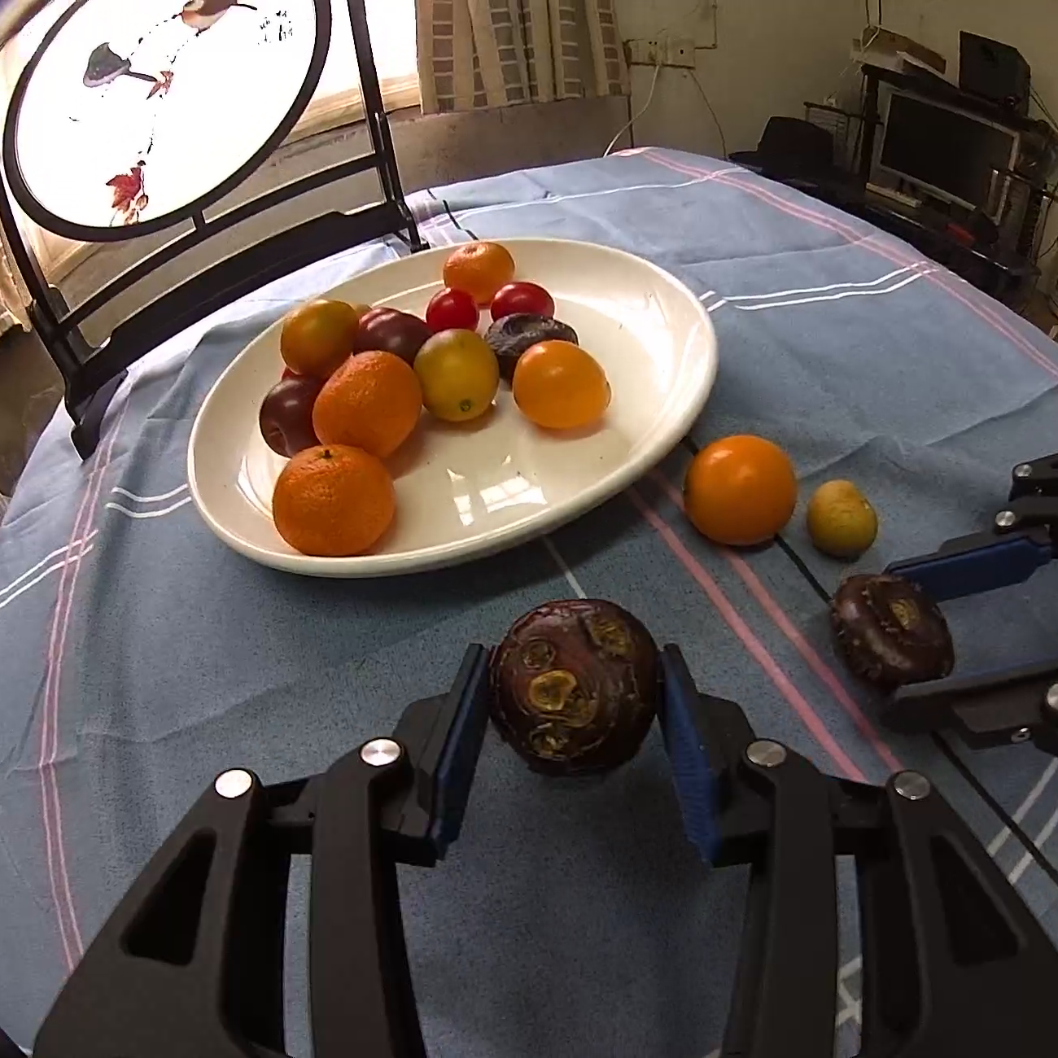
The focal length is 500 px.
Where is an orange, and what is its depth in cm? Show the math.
Pixel: (739, 490)
Endpoints: (740, 435), (740, 545)
Size in the image = 545 - 435 = 110 px
Actual size ≈ 3.6 cm
Distance from the camera = focal length × actual size / size in the image = 500 × 3.6 / 110 = 16.4 cm
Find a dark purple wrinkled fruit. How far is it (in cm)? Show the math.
Pixel: (576, 662)
Endpoints: (492, 688), (656, 688)
Size in the image = 656 - 492 = 164 px
Actual size ≈ 3.7 cm
Distance from the camera = focal length × actual size / size in the image = 500 × 3.7 / 164 = 11.3 cm
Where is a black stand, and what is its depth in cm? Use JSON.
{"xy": [173, 317], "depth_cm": 30.3}
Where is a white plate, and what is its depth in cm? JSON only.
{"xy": [481, 487], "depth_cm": 18.7}
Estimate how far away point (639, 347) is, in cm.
23.4
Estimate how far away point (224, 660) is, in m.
0.150
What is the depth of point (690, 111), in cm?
90.3
